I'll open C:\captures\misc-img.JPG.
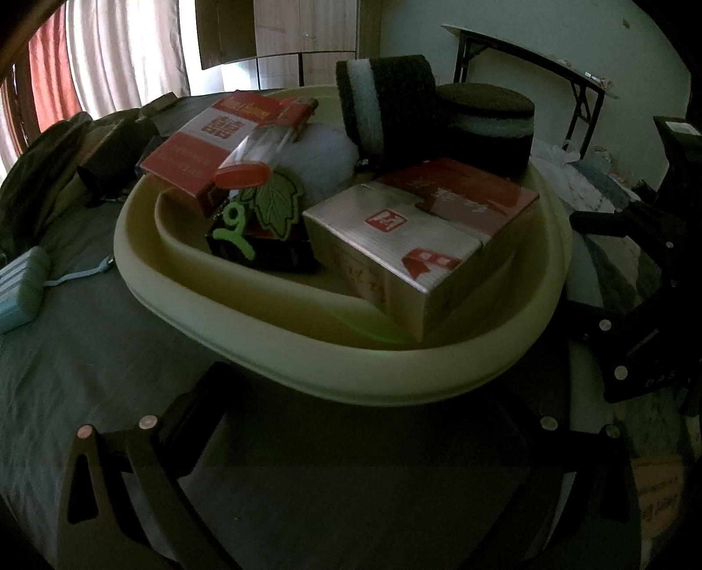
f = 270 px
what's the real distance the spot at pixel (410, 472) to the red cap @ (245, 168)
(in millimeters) 118mm
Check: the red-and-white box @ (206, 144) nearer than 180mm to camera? Yes
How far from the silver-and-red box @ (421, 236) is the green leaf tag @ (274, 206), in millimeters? 55mm
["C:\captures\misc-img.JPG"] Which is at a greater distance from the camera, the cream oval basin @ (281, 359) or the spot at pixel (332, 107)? The spot at pixel (332, 107)
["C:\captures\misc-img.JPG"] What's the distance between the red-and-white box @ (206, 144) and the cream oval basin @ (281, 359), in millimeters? 116mm
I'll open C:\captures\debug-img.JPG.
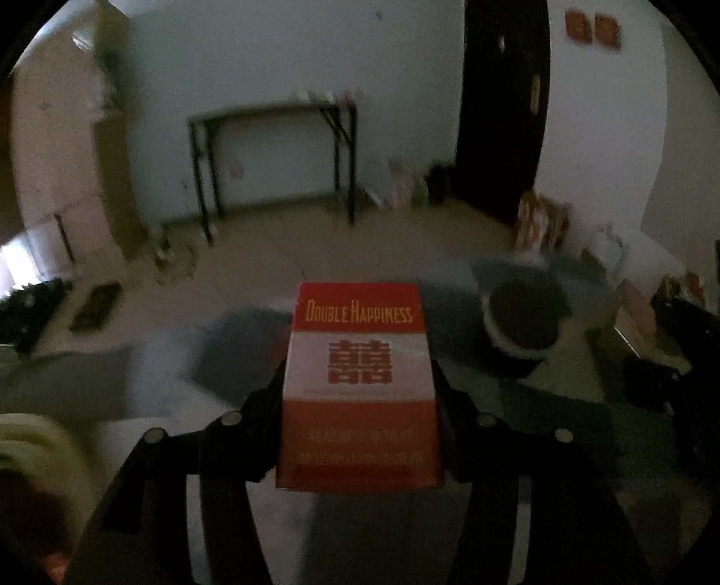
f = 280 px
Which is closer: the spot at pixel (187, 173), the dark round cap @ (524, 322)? The dark round cap @ (524, 322)
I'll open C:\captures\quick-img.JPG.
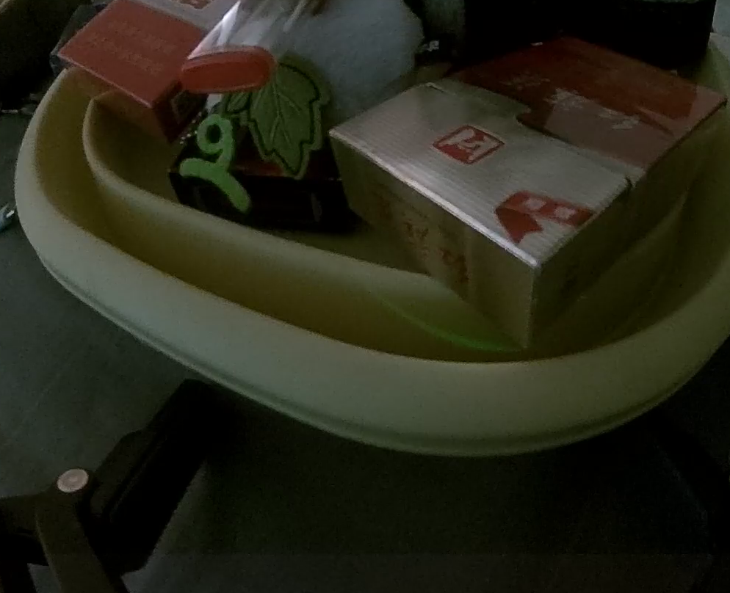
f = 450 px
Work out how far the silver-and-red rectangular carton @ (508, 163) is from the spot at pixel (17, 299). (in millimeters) 152mm
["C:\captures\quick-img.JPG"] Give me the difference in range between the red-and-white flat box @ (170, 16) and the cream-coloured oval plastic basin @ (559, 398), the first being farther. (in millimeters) 43mm
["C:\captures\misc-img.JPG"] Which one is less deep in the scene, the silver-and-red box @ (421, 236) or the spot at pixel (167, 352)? The silver-and-red box @ (421, 236)
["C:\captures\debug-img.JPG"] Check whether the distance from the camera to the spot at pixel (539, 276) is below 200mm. No
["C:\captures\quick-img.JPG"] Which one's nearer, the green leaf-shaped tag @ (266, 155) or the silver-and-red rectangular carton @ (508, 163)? The silver-and-red rectangular carton
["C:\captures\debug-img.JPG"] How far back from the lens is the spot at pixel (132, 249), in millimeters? 1297mm
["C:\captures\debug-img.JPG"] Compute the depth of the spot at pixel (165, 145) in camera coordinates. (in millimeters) 1238mm
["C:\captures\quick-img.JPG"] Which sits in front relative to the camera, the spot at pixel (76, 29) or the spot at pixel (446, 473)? The spot at pixel (446, 473)
